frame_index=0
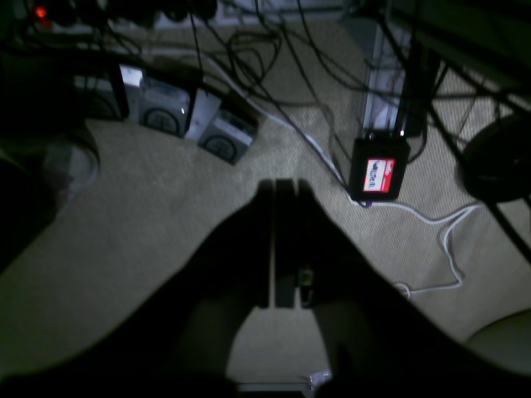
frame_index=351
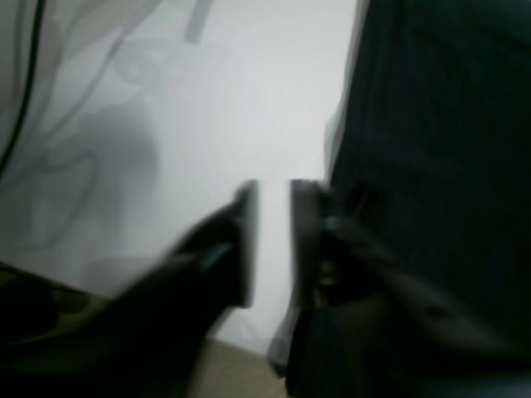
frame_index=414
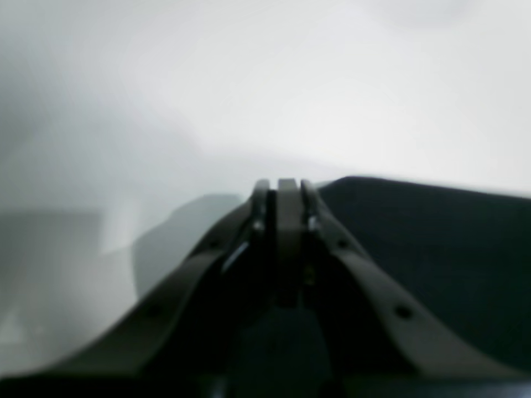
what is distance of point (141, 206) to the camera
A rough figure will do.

Around 7 inches.

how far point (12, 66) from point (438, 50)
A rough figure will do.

Around 9 inches.

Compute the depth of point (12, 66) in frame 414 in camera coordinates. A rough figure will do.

Around 6 inches.

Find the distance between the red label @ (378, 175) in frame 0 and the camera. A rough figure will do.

Around 24 inches.

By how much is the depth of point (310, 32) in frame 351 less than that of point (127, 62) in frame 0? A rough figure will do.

16 inches.

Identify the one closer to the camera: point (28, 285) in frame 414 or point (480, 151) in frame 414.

Point (28, 285) in frame 414.

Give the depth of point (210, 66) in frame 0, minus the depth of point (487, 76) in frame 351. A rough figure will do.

16 inches.

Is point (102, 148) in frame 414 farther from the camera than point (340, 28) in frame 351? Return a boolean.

False

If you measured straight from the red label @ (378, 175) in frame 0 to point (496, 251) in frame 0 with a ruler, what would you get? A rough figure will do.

Around 20 inches.

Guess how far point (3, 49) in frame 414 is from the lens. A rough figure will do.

Around 6 inches.

